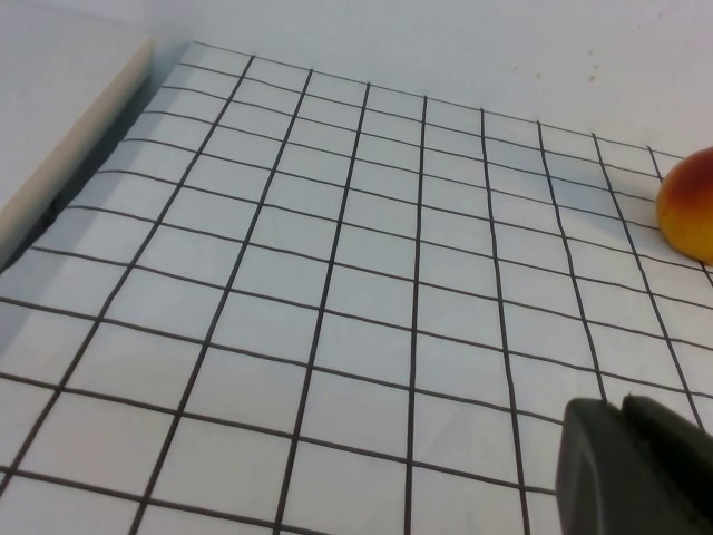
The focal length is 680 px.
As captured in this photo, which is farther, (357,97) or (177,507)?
(357,97)

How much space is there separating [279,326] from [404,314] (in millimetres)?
69

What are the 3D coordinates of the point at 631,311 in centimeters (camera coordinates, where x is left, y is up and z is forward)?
(-16.1, -2.2, 40.4)

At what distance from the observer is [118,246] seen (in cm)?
35.7

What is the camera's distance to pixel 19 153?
0.401m

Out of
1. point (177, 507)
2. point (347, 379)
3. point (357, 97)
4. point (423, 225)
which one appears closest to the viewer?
point (177, 507)

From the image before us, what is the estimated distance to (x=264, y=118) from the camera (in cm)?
49.5

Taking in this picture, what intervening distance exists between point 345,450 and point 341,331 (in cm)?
7.2

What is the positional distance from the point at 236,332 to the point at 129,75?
0.284 metres

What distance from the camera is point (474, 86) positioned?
0.570 meters

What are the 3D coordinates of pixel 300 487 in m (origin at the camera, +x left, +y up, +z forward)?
(0.023, -0.085, 0.269)

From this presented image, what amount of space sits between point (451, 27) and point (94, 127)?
0.925 feet

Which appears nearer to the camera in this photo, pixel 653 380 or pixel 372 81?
pixel 653 380

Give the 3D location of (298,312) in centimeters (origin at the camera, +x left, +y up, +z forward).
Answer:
(3.1, -2.0, 34.6)

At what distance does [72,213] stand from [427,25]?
1.041 feet

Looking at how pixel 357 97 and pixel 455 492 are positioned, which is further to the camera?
pixel 357 97

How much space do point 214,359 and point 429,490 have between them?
112mm

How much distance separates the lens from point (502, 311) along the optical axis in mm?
380

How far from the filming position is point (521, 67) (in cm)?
55.7

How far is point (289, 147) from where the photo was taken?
0.470 m

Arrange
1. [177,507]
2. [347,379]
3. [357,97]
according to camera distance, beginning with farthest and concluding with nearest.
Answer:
1. [357,97]
2. [347,379]
3. [177,507]

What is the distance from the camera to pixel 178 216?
0.387 meters

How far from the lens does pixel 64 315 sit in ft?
1.026
